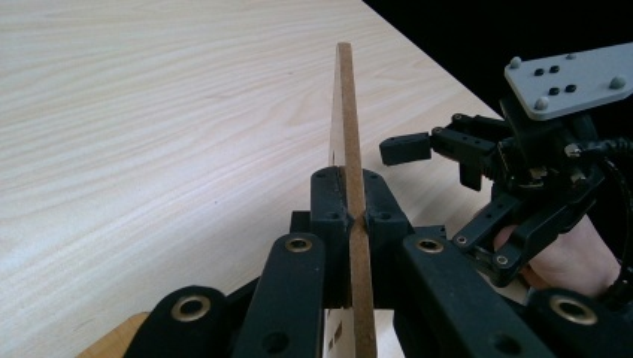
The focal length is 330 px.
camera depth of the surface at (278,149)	27 centimetres
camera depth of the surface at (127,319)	16 centimetres
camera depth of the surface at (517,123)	19 centimetres
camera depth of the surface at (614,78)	17 centimetres
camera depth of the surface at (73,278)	17 centimetres
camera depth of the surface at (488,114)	45 centimetres
